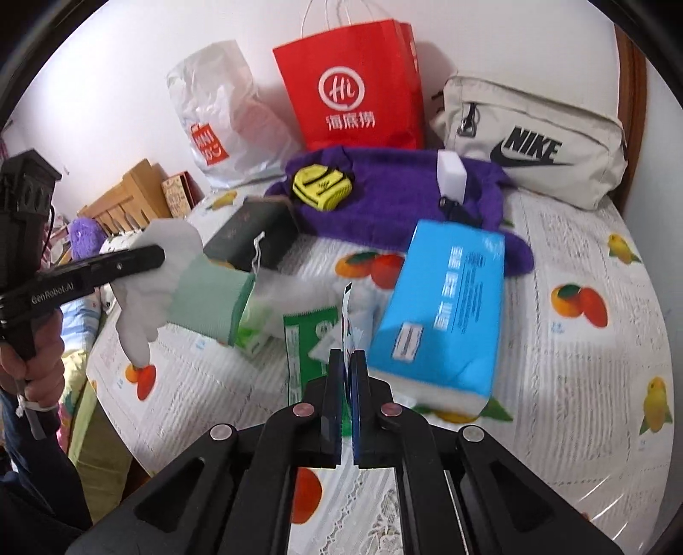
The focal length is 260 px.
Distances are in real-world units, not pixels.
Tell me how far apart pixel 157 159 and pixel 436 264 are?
1.068 metres

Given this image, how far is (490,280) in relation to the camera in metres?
0.181

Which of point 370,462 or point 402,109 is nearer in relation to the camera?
point 370,462

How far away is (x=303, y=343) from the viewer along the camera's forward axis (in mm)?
239

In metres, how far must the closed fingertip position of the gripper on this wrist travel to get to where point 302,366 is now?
0.109

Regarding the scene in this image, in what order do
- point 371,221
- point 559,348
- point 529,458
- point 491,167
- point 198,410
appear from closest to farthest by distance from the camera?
point 529,458
point 559,348
point 198,410
point 371,221
point 491,167

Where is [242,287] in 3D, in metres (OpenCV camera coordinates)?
(-0.085, -0.002, 0.201)

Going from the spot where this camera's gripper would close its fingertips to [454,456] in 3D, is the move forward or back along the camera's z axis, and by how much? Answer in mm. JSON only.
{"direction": "back", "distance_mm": 67}

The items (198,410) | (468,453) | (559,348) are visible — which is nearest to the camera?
(468,453)

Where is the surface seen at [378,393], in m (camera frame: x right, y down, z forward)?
(0.012, 0.038, 0.091)

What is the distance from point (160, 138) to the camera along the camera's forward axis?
643mm

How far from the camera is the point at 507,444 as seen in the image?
5.91 inches

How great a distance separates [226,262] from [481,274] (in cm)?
24.8

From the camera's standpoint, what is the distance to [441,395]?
0.514 feet

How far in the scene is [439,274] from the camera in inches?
7.67

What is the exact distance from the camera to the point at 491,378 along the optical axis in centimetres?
14.2

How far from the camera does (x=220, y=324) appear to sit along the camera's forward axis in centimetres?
18.7

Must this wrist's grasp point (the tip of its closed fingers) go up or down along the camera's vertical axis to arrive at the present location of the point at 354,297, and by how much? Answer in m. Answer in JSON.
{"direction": "up", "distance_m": 0.030}

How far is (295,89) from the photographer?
1.235ft

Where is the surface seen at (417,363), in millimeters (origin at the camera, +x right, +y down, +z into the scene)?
(45, 46, 158)

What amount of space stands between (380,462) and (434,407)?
13.7 centimetres

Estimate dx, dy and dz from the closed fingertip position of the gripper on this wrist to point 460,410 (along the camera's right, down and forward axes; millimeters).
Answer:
(83, 53, 39)

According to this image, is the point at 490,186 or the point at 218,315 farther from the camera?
the point at 490,186

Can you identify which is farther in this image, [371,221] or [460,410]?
[371,221]

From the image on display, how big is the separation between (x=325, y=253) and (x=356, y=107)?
0.914 ft

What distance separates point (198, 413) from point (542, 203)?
1.746ft

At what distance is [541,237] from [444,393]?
258mm
